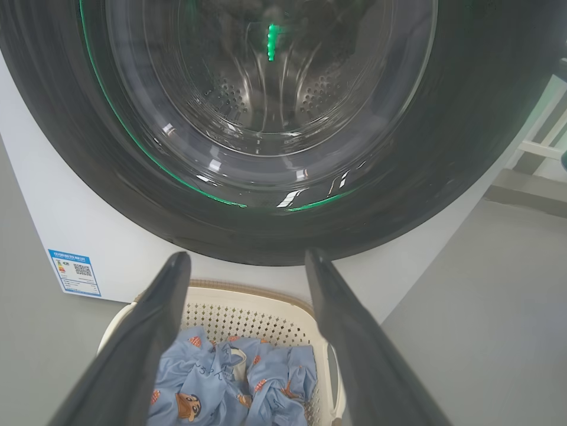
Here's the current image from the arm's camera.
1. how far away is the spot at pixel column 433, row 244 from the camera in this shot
0.412 meters
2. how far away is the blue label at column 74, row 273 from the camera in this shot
0.442 meters
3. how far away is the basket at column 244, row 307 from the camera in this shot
0.463 meters
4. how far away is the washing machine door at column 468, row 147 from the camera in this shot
0.289 meters
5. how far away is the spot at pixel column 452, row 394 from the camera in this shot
0.534 meters
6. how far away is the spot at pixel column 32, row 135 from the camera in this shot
0.298 meters
